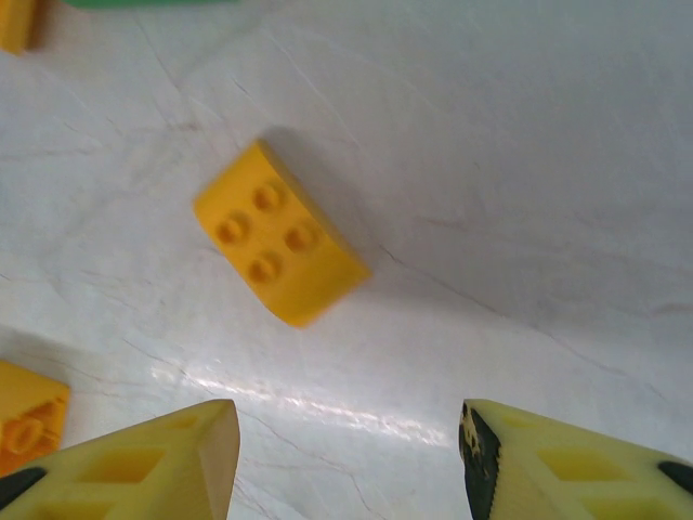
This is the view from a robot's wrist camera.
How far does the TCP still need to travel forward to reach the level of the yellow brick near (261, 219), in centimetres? 6.0 centimetres in the pointing direction.
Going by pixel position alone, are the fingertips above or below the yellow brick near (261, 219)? In the image, the fingertips are below the yellow brick near (261, 219).
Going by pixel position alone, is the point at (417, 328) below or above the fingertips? In the image, the point at (417, 328) is above the fingertips.
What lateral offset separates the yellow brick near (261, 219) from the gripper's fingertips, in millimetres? About 27 millimetres to the left, I think.
